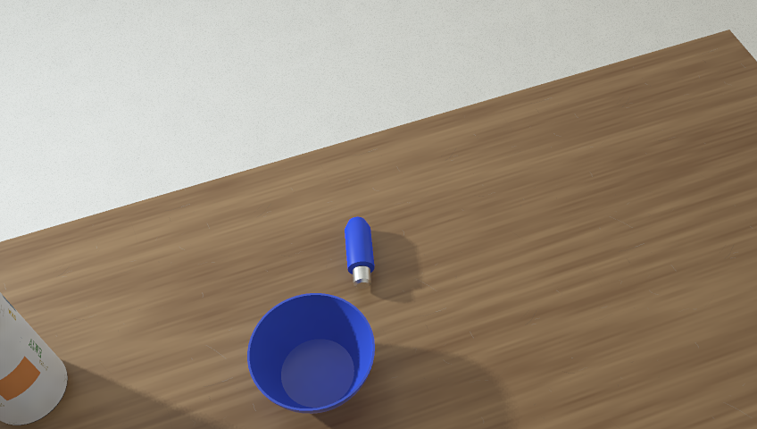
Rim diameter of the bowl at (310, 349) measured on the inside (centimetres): 7.9
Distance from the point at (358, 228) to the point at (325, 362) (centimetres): 10.1
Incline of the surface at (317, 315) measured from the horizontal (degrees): 66
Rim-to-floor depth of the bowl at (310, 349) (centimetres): 3.6
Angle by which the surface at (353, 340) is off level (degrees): 62
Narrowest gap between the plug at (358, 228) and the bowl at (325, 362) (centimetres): 3.2
